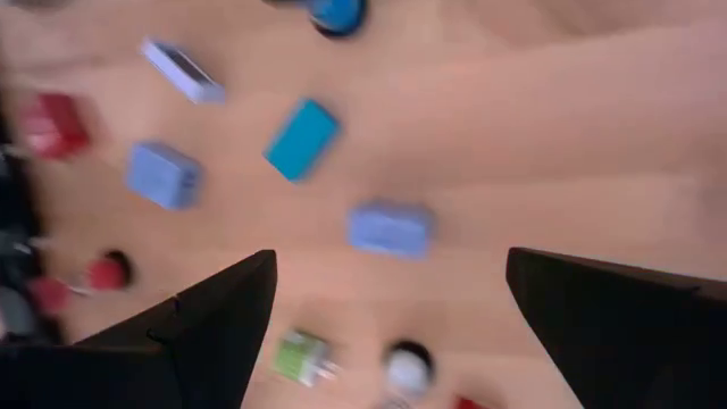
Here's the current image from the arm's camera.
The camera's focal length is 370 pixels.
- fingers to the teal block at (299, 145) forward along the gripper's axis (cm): 20
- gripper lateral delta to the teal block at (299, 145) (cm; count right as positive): -6
